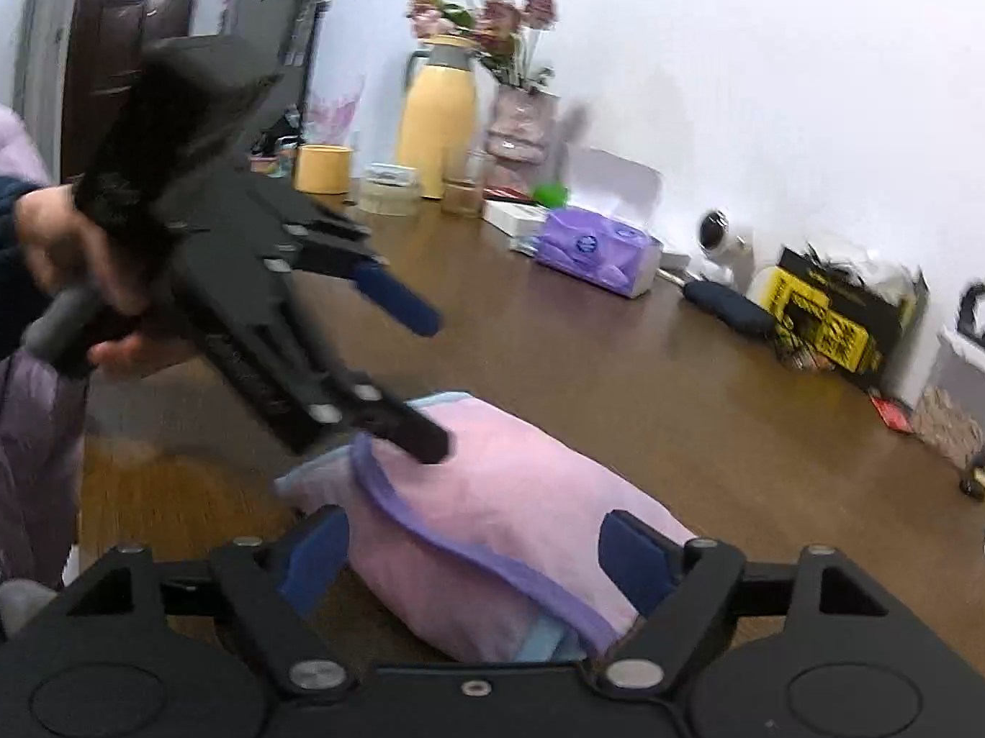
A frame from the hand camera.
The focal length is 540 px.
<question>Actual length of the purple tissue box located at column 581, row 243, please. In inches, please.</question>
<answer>5.8</answer>
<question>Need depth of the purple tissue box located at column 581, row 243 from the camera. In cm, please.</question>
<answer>62.0</answer>
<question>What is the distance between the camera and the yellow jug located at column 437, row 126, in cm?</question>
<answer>87.0</answer>
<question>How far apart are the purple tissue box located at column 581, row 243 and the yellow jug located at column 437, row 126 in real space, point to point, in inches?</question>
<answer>16.9</answer>
